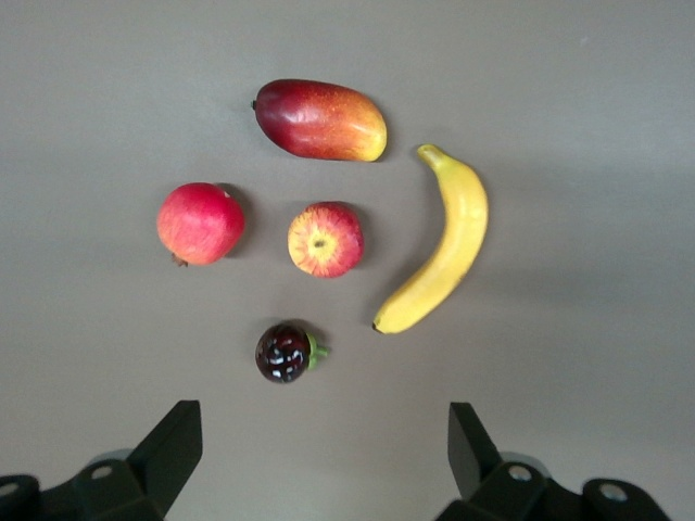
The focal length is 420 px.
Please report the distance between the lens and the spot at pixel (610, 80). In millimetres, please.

Approx. 370 millimetres.

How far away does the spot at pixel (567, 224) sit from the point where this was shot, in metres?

Approx. 0.408 metres.

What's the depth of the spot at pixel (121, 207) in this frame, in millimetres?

Approx. 454 millimetres.

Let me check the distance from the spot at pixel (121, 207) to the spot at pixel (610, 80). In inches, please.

Approx. 19.6 inches.

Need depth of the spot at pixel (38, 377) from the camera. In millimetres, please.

Approx. 525 millimetres.

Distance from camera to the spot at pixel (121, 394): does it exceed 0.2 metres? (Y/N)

Y.

